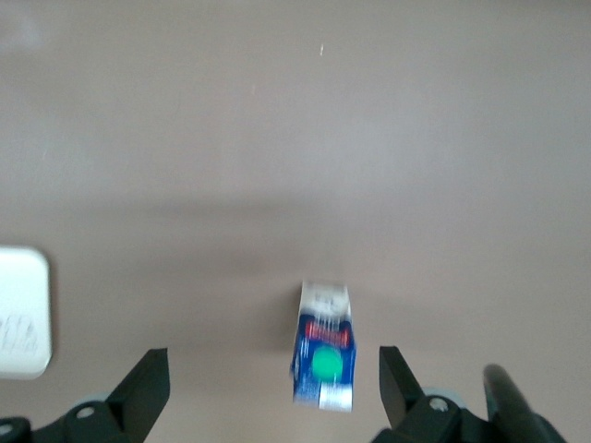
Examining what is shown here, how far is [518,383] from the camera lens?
24.51 inches

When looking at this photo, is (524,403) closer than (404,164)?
Yes

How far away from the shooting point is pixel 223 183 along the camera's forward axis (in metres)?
0.586

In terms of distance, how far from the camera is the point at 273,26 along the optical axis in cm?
55.2

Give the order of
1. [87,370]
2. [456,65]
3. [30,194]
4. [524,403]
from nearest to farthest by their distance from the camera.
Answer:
1. [524,403]
2. [456,65]
3. [30,194]
4. [87,370]

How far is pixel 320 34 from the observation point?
0.552 metres

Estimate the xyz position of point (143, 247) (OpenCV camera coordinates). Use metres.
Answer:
(-0.261, 0.042, 0.603)

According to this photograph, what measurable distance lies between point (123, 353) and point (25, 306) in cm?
18.4

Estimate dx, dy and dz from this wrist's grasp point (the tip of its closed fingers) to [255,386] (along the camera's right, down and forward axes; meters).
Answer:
(-0.065, 0.231, 0.469)

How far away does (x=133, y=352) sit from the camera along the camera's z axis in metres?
0.628

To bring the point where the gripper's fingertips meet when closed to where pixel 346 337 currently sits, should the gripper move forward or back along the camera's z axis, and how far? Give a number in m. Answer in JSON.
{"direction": "forward", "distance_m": 0.276}

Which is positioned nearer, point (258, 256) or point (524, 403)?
point (524, 403)

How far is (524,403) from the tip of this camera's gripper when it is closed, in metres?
0.100

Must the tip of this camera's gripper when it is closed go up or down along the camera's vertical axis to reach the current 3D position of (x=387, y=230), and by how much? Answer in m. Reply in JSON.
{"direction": "up", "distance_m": 0.048}

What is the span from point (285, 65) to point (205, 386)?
0.564 metres

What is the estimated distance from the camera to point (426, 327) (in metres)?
0.612

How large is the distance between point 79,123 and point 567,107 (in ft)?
2.565

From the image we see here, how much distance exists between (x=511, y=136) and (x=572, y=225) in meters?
0.183

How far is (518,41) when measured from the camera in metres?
0.547

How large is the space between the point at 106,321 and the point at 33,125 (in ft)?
1.148

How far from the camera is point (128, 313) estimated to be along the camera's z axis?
0.618 m

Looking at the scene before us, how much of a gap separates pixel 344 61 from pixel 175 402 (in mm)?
653

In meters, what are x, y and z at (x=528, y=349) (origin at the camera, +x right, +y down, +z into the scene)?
(0.400, 0.219, 0.614)

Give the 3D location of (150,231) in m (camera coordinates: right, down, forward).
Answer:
(-0.248, 0.014, 0.599)

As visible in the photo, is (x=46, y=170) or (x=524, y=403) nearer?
(x=524, y=403)

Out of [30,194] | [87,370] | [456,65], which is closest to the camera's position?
[456,65]

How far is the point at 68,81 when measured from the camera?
569 mm
